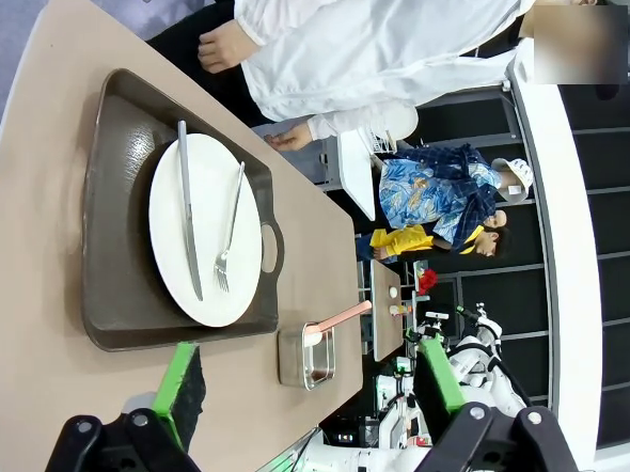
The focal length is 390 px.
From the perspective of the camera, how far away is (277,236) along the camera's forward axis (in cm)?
68.2

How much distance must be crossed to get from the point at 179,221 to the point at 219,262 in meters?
0.094

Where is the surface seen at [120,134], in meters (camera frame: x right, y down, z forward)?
(-0.211, -0.112, 0.377)

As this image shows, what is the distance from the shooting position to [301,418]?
2.426 feet

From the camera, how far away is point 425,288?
15.055 ft

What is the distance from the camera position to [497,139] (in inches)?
182.92

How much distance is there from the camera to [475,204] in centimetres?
189.8

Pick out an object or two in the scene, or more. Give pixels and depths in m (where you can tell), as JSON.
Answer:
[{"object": "table", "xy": [28, 249], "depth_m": 0.259}, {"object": "pan", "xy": [308, 355]}, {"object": "tray", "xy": [114, 194], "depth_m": 0.365}]

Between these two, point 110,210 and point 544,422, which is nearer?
point 544,422

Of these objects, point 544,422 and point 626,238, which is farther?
point 626,238

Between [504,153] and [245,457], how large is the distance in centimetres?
501.2

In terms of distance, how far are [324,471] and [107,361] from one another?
0.921 m

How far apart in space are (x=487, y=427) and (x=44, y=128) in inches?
14.89

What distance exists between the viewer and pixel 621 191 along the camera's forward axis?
3542 mm

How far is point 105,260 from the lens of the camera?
0.344 m

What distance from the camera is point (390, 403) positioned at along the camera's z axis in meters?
2.163

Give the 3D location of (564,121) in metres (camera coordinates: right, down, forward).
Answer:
(3.073, -1.419, 3.955)
